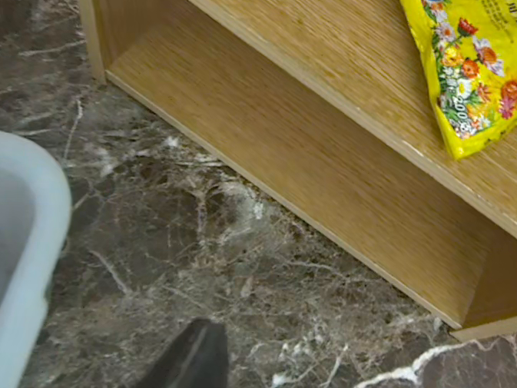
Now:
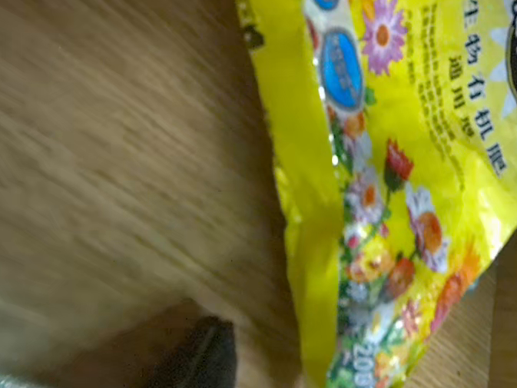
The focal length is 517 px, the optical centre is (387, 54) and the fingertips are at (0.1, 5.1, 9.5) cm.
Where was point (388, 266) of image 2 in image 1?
[460, 61]
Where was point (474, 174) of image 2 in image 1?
out of view
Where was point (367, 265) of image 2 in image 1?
[448, 58]
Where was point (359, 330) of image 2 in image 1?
[453, 89]
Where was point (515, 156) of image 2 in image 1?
out of view
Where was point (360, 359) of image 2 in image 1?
[458, 104]
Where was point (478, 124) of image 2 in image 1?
out of view
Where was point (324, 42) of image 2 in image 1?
out of view
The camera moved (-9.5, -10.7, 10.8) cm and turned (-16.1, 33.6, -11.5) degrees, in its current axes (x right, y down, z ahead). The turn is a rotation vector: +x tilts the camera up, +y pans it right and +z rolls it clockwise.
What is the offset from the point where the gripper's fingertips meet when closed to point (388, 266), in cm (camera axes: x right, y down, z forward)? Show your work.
In image 1: (460, 61)
Lens distortion: small
With the camera's turn undone = (460, 61) rotated by (16.1, -33.6, 11.5) degrees = (150, -116)
Disparity in y = -116 - 266 = -382 px
Pixels from centre = -116 - 54 = -170 px
Depth = (focal length * move down - pixels from centre * move ahead) / disparity = (517 * (-10.7) - (-170) * 10.8) / (-382) = (-5531.9 - (-1836)) / (-382) = -3695.9 / (-382) = 9.7 cm
Right of the camera: about 0.0 cm
Down from the camera: about 3.7 cm
From the fingertips = (right, down, depth) - fingertips = (0.0, 3.7, 9.7) - (0.1, 5.1, 9.5) = (-0.1, -1.4, 0.2) cm
Would the fingertips close on that exact spot? maybe
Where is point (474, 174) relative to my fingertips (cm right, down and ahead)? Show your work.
In image 1: out of view, so can't triangulate
Depth by eye: about 12.7 cm
Right of the camera: about 2.1 cm
Down from the camera: about 2.8 cm
From the fingertips = (right, down, depth) - fingertips = (2.1, 2.8, 12.7) - (0.1, 5.1, 9.5) = (2.0, -2.3, 3.2) cm
Would the fingertips close on that exact spot? no
